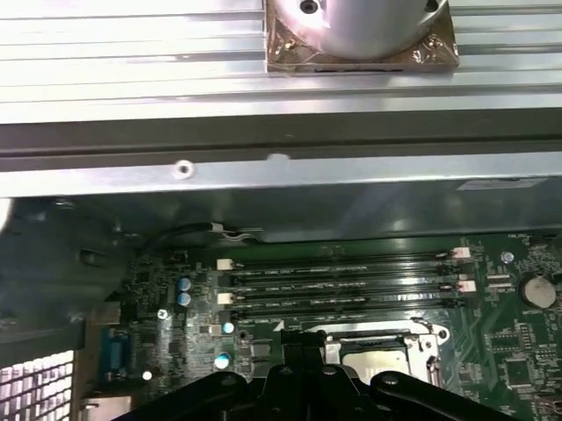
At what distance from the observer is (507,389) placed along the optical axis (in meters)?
0.216

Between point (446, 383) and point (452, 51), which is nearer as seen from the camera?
point (446, 383)

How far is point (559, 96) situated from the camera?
284 mm

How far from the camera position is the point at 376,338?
0.712 feet

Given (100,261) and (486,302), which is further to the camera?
(486,302)

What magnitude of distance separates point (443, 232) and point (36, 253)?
0.735 feet

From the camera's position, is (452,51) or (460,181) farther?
(452,51)

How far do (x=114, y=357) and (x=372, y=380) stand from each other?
0.540 ft

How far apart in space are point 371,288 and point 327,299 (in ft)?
0.096

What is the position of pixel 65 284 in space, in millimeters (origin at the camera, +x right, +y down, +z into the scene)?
(-85, 28, 136)

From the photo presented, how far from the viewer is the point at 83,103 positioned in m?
0.266

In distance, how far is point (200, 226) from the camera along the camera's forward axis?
0.591 ft

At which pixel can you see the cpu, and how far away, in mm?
(372, 360), 211 mm

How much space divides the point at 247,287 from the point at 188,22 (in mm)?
229

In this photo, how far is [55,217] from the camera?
0.400 feet

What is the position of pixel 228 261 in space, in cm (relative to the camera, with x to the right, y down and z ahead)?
(-3.2, 2.9, 21.2)

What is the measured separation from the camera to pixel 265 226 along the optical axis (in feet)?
0.651

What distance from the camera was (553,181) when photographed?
13.2 cm

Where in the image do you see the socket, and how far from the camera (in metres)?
(421, 343), 0.216 metres
